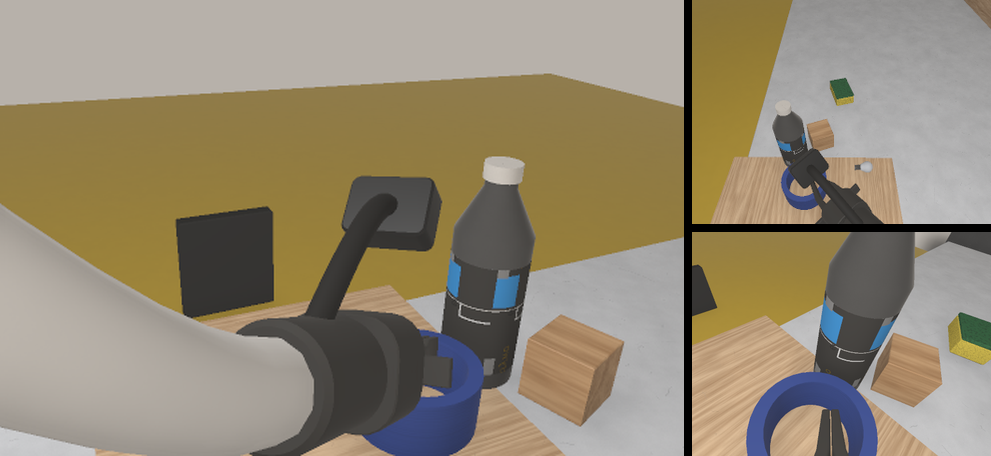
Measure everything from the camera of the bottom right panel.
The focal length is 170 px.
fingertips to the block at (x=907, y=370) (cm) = 10
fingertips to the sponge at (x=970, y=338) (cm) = 28
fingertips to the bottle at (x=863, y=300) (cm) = 8
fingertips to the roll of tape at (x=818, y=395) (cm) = 6
